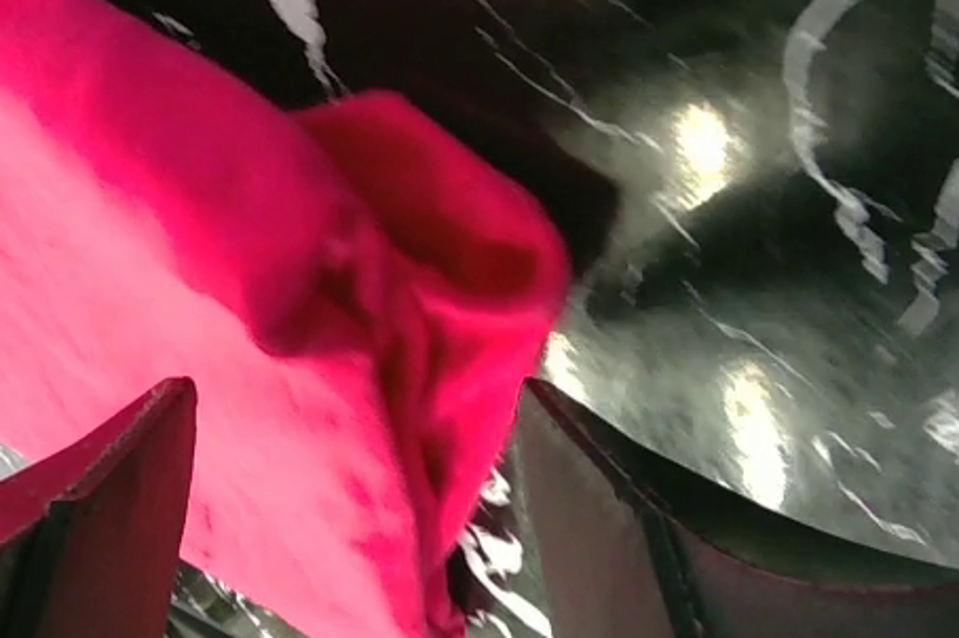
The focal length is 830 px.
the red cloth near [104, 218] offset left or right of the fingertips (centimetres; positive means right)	-4.2
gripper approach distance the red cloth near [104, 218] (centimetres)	1.8
